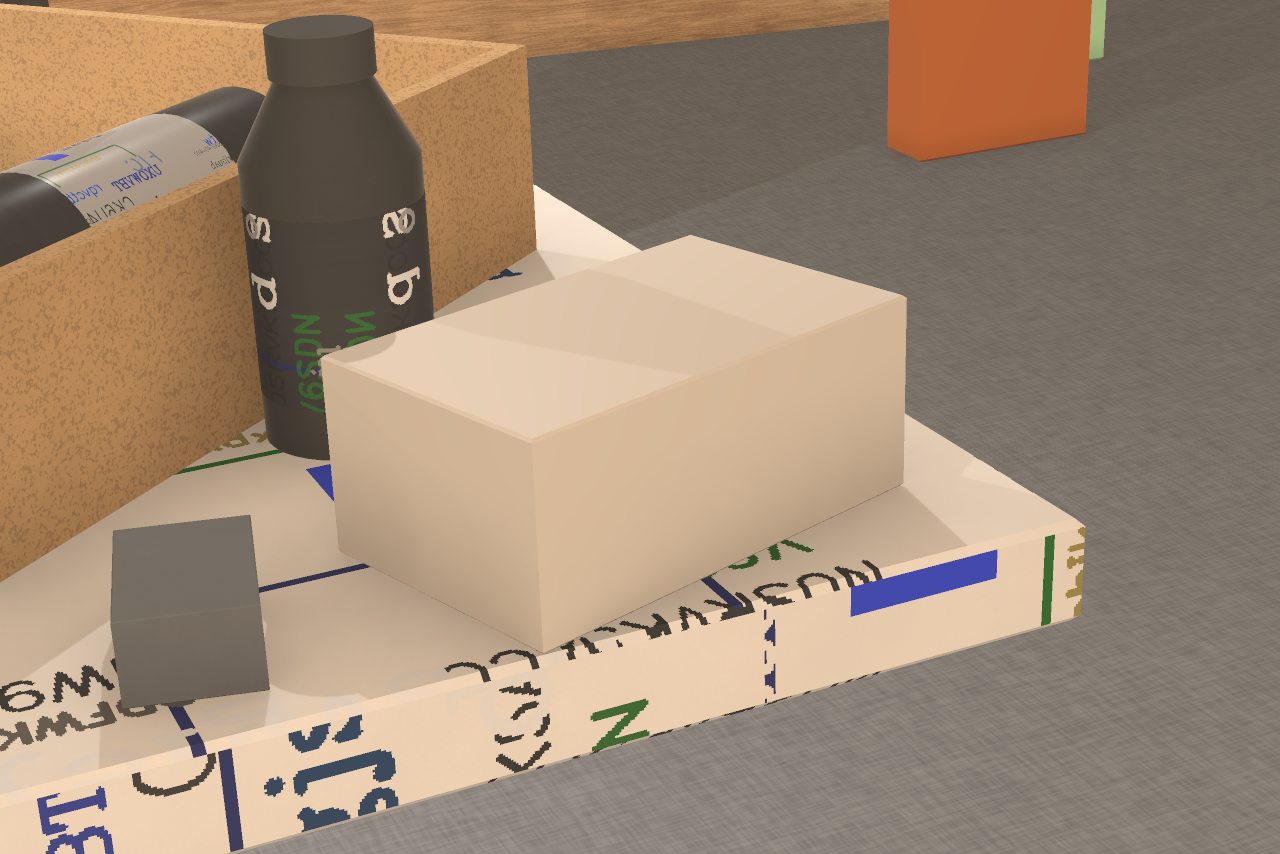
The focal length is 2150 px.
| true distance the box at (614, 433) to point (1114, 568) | 153.5 cm |
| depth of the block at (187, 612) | 47.8 cm |
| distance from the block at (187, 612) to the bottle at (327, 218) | 14.3 cm |
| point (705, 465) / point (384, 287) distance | 12.2 cm |
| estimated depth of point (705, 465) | 52.2 cm |
